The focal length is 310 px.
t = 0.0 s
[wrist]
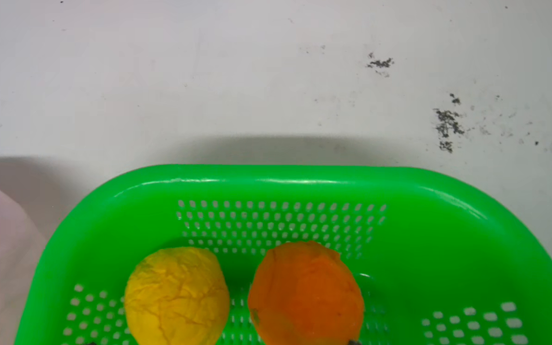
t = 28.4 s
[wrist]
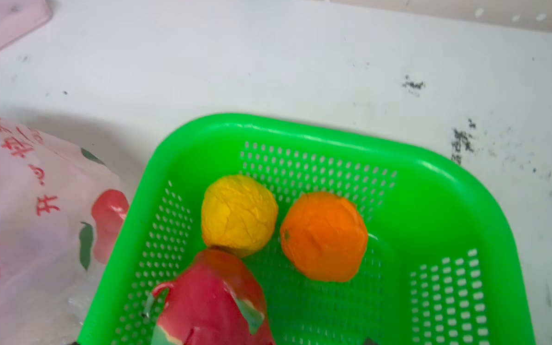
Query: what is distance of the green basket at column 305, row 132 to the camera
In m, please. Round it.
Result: 0.27
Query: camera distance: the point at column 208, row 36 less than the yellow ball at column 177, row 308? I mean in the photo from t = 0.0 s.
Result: no
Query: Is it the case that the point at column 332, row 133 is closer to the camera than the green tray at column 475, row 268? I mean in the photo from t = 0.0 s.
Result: no
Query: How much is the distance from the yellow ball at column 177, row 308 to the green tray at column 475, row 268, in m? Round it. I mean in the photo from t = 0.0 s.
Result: 0.17
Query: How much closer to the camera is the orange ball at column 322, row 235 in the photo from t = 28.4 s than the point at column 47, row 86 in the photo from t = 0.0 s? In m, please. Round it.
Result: 0.07
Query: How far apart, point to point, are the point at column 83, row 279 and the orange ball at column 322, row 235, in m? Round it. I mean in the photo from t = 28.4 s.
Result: 0.18
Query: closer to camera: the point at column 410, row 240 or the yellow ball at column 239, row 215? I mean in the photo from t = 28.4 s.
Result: yellow ball at column 239, row 215
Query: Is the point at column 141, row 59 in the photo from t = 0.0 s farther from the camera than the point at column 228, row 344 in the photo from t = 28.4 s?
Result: yes
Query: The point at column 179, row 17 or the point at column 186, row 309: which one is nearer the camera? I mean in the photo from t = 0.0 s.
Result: point at column 186, row 309
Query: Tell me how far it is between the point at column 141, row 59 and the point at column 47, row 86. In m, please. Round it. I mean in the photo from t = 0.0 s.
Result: 0.11
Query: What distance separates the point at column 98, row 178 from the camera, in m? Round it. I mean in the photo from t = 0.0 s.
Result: 0.28
